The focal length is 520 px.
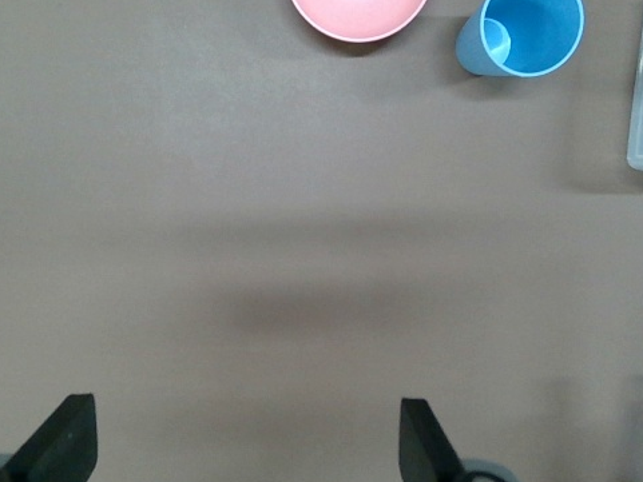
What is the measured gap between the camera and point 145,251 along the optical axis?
53.5cm

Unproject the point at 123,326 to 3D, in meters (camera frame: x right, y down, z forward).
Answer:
(-0.215, 0.093, 0.551)

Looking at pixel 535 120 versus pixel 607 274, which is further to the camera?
pixel 607 274

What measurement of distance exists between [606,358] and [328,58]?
0.444 metres

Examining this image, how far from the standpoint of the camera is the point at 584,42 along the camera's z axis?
0.522m

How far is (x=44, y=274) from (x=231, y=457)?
291mm

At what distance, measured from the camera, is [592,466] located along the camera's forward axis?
61.9cm

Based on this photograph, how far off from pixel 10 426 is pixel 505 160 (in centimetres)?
61.6

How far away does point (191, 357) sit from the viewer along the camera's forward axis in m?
0.562

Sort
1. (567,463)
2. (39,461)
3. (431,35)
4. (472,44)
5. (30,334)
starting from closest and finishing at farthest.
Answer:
(39,461) → (472,44) → (431,35) → (30,334) → (567,463)

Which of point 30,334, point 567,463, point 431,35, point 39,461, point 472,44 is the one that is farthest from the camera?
point 567,463

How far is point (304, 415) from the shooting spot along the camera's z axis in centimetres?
58.4

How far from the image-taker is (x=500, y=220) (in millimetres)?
553

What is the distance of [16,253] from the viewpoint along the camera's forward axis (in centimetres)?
52.7

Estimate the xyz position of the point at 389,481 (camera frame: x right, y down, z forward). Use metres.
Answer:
(0.077, 0.276, 0.607)

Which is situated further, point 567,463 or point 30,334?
point 567,463

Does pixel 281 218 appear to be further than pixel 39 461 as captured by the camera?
Yes

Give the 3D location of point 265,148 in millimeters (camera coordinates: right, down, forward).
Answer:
(-58, -94, 522)

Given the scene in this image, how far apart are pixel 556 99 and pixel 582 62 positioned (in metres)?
0.043

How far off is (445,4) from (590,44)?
0.151 metres

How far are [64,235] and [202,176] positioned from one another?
160mm

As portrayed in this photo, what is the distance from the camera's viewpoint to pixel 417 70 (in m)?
0.517

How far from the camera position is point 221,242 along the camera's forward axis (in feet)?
1.766
